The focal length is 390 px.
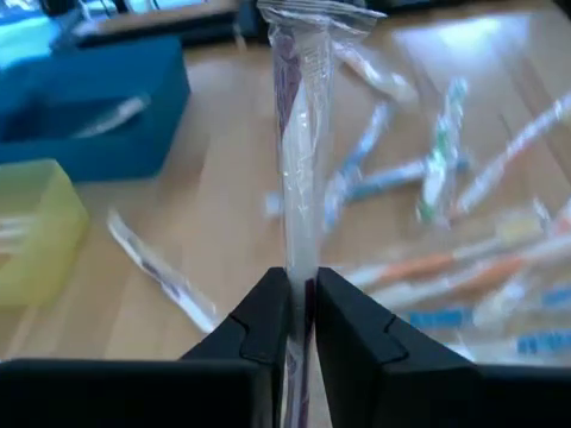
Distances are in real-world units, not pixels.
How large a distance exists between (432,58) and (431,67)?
2.0cm

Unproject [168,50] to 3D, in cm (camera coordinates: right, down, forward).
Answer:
(-15.1, -21.1, 48.7)

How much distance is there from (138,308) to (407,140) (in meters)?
0.294

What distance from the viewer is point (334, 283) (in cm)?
9.4

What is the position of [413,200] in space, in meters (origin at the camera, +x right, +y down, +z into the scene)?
(0.109, -0.012, 0.339)

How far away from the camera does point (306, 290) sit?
0.096 metres

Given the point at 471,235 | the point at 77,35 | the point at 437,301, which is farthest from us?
the point at 77,35

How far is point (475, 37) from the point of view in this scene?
484 millimetres

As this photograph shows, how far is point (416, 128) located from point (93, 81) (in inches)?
17.17

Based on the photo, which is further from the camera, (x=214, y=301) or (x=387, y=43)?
(x=387, y=43)

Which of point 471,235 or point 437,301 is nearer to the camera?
point 437,301

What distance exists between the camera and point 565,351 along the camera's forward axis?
0.791 ft

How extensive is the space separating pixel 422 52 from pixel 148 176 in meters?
0.360

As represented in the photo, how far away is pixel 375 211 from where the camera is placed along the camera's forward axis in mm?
340

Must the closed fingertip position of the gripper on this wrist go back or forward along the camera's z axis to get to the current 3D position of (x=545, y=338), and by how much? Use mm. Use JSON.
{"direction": "forward", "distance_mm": 136}

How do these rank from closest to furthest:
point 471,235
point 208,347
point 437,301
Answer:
point 208,347 < point 437,301 < point 471,235

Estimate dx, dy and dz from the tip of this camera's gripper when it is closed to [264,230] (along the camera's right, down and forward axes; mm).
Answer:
(-22, -6, 237)

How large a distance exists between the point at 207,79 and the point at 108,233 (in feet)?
0.875

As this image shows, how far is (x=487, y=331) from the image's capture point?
0.253 m

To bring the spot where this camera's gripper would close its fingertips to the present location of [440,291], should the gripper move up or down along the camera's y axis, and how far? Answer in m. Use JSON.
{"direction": "down", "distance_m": 0.034}

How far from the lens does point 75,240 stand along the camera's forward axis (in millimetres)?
364

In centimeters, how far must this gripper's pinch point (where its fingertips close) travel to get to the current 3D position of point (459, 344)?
19.1

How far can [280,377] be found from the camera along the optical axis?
0.216 ft

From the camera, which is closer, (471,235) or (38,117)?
(471,235)

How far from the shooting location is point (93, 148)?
14.80 inches

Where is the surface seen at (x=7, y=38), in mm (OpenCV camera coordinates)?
(-2271, -1436, 2992)

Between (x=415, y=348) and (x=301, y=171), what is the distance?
0.044m
